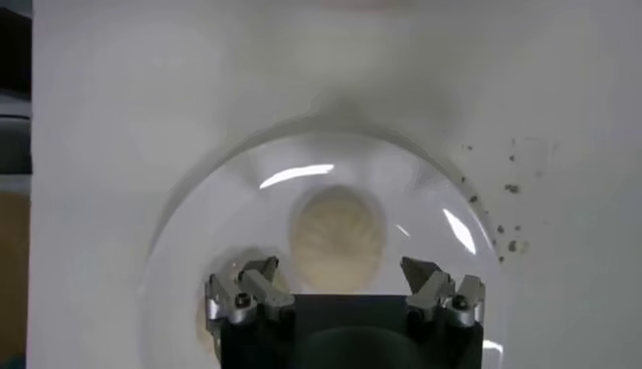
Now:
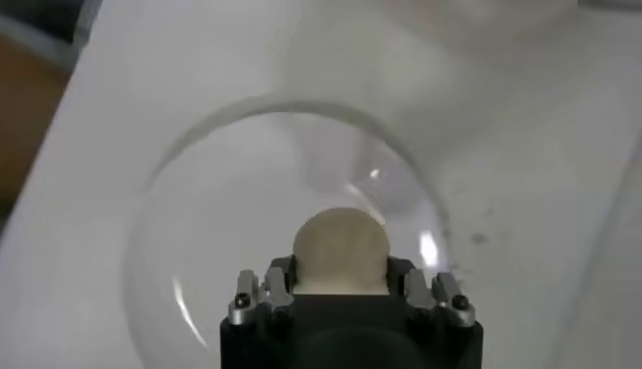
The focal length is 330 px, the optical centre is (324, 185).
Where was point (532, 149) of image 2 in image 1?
[528, 71]
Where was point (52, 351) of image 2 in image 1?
out of view
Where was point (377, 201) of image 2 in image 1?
[384, 196]
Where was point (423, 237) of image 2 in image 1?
[449, 213]
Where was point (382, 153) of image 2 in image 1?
[367, 145]
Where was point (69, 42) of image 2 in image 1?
hidden
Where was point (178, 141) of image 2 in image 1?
[159, 221]
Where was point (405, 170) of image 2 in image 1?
[399, 152]
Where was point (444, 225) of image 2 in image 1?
[468, 191]
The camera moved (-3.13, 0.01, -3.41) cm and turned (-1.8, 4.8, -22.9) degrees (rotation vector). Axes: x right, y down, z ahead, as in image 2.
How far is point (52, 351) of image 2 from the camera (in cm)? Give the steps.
Match in image 1: out of view, so can't triangulate
Depth ~ 31.4 cm
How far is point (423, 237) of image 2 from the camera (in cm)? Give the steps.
Match in image 1: (449, 213)
Lens distortion: small
Corrected for the turn = (449, 213) rotated by (1.8, -4.8, 22.9) degrees = (401, 242)
Shift in x = 401 - 423 = -22 px
Pixels from centre = 401 - 324 = 77 px
Depth = (focal length * move right - pixels from centre * move ahead) / shift = (330 * (-3.13) - 77 * (-3.41)) / (-22) = (-1032.9 - (-262.57)) / (-22) = -770.33 / (-22) = 35.0 cm
